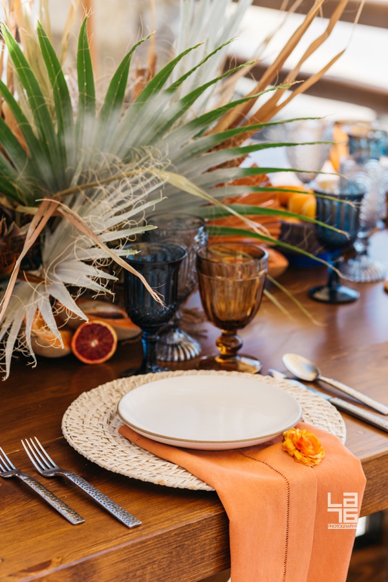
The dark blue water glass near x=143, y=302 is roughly 0.07 m across.
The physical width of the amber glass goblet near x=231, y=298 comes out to 0.08 m.
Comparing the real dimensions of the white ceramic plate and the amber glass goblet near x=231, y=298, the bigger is the white ceramic plate.
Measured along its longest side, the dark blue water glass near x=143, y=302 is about 0.17 m.
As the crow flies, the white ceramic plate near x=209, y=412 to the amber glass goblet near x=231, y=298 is 0.21 m.
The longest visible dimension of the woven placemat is 0.32 m.
